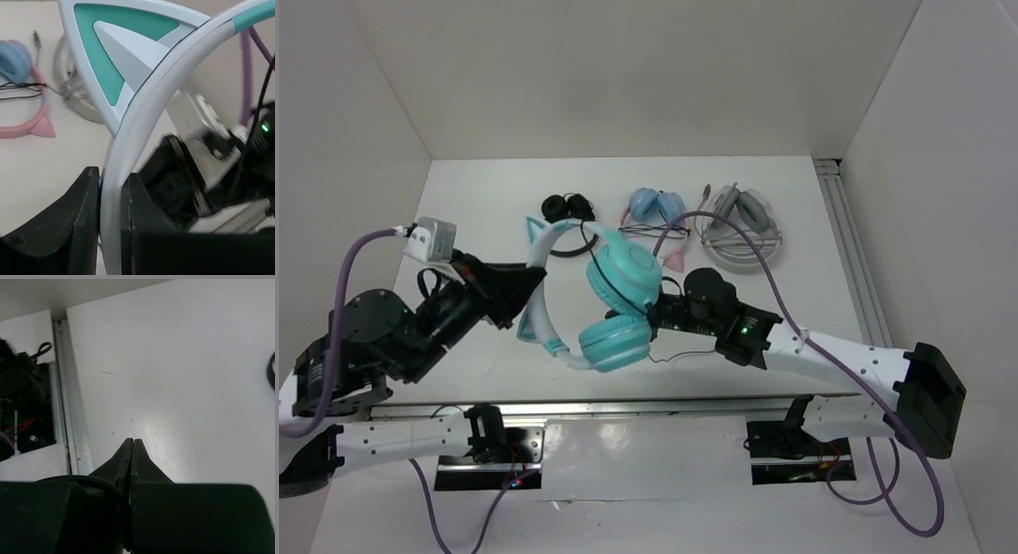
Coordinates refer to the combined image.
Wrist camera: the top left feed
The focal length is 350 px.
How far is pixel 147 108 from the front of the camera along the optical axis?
4.48 inches

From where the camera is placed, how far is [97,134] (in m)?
0.72

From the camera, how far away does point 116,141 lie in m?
0.12

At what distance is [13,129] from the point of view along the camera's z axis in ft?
2.00

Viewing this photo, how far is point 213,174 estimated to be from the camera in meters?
0.30

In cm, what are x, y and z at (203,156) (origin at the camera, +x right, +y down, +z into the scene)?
(5.5, 1.6, 29.5)

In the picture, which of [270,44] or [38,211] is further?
[270,44]

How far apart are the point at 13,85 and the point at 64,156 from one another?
0.18 metres

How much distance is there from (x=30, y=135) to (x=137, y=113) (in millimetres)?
568

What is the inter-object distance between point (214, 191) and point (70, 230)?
0.24m

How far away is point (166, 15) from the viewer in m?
0.11

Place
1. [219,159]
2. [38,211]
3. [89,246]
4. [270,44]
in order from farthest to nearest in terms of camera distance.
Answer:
[270,44] → [38,211] → [219,159] → [89,246]

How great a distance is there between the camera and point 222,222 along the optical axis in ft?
2.43

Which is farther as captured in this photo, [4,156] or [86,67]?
[4,156]

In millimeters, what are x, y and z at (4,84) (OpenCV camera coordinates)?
(-261, -104, 679)

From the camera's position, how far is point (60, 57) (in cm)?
70.1

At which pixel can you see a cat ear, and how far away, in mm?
[117, 41], 108 mm

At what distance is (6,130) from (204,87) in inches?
23.23
